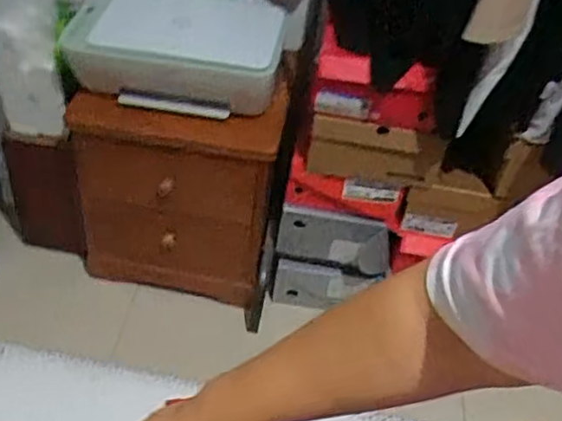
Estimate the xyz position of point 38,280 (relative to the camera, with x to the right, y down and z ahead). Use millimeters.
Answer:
(-633, 182, 1664)

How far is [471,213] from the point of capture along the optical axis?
136.6cm

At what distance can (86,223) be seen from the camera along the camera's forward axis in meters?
1.432

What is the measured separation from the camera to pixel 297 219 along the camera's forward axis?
4.650 feet

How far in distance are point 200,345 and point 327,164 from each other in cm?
57.2

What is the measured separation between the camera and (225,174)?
1319 mm

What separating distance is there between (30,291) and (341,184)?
0.873m

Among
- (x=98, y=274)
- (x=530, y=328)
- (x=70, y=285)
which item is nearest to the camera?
(x=530, y=328)

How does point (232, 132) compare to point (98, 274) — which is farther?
point (98, 274)

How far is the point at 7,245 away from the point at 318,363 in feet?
4.360

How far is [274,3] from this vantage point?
1.336 meters

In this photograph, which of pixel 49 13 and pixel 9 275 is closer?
pixel 49 13

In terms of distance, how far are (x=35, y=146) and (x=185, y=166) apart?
39.2cm

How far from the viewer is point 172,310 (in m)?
1.563

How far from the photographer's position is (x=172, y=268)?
1515mm

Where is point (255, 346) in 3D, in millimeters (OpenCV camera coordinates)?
(-64, 325, 1575)

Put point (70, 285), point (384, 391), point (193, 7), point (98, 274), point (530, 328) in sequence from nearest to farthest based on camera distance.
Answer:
point (530, 328) → point (384, 391) → point (193, 7) → point (98, 274) → point (70, 285)

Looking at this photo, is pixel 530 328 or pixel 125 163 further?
pixel 125 163

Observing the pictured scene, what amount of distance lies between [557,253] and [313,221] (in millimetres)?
1071

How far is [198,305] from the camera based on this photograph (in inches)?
61.60

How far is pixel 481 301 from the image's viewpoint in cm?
39.8

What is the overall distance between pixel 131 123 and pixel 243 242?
1.212ft

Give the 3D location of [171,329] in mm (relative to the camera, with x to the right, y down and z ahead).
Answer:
(-264, 288, 1570)
